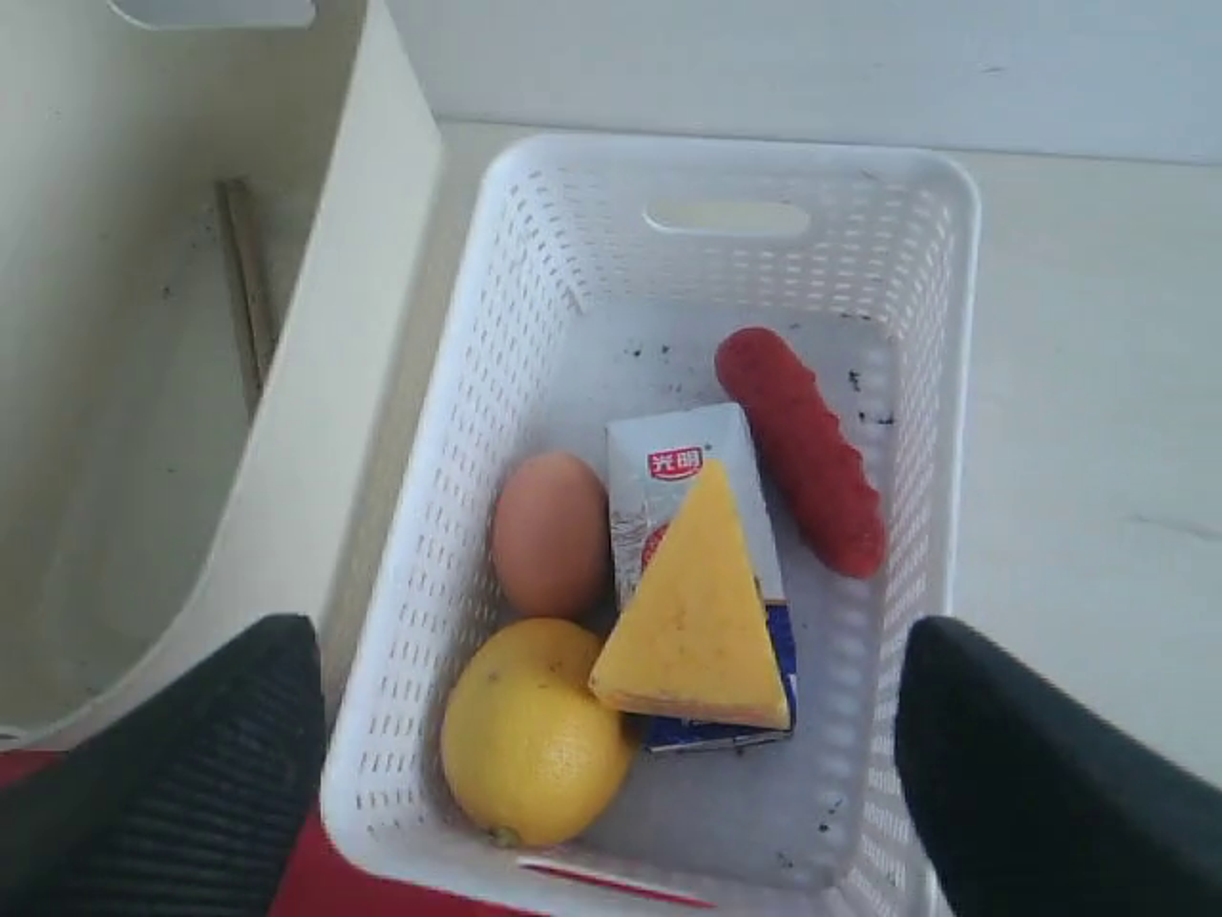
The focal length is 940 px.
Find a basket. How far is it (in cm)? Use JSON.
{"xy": [621, 253], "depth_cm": 34.3}
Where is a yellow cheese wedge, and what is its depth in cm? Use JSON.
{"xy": [690, 654], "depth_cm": 23.9}
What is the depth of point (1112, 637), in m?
0.30
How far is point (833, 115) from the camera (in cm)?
37.3
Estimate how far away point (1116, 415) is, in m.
0.33
